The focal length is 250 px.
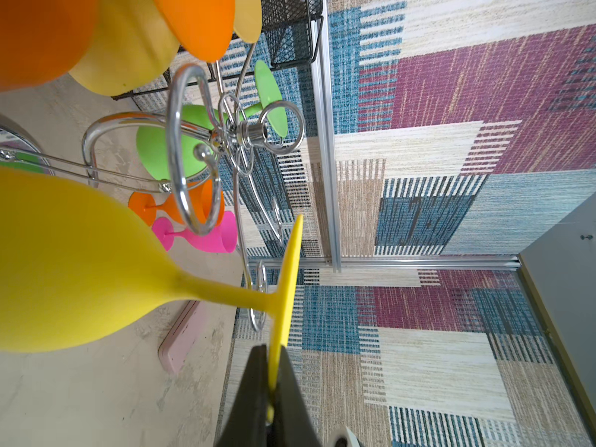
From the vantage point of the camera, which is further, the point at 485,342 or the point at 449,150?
the point at 485,342

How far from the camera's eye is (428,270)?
93.3 centimetres

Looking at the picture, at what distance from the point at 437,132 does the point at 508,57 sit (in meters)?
0.138

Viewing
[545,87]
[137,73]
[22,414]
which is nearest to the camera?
[137,73]

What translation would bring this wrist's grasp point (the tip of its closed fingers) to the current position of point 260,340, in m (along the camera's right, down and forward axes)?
(-0.131, 0.349, 0.811)

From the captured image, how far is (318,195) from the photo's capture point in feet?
2.347

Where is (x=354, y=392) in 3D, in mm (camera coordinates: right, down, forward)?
(165, 476, 791)

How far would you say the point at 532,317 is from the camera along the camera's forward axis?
0.821 m

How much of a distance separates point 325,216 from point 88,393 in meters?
0.649

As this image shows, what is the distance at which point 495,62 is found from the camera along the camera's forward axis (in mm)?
425

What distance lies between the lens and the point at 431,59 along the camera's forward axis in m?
0.426

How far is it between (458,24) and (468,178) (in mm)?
337

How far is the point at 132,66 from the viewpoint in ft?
0.592

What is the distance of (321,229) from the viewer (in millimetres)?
849

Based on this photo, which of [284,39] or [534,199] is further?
[534,199]

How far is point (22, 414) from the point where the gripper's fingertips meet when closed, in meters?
0.413

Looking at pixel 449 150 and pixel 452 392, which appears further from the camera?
pixel 452 392

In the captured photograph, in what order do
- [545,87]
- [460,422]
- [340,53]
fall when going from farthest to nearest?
[460,422], [545,87], [340,53]

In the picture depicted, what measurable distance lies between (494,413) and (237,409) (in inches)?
36.86

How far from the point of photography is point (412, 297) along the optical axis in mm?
898

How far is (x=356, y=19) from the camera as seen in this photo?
387 mm

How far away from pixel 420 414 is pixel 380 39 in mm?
859

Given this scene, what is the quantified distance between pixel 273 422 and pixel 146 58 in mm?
233

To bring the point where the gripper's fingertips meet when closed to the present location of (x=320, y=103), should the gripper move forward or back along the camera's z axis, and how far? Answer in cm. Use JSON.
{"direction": "forward", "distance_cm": 33.9}

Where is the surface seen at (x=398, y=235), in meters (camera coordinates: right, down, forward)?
(0.313, 0.036, 0.840)

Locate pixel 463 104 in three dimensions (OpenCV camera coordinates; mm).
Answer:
(295, -202, 483)

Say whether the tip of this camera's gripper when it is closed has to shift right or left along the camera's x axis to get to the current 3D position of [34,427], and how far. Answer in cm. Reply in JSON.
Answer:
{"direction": "left", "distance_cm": 32.5}
